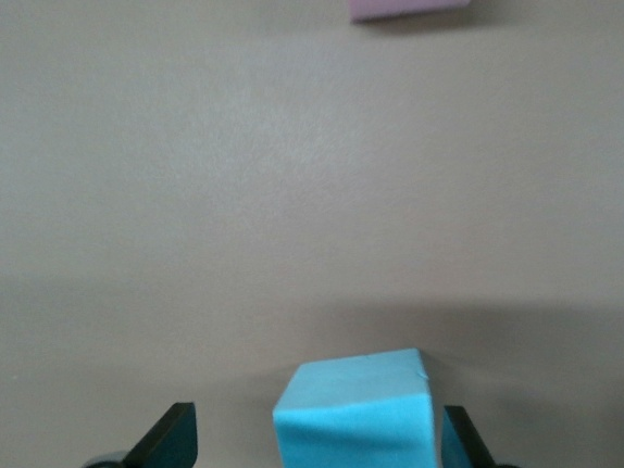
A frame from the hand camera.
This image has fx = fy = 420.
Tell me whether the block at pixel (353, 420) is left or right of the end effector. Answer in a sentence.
Relative to my fingers, the block at pixel (353, 420) is on my right.
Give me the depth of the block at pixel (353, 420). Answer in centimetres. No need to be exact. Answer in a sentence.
The estimated depth of the block at pixel (353, 420) from the camera is 17 centimetres.
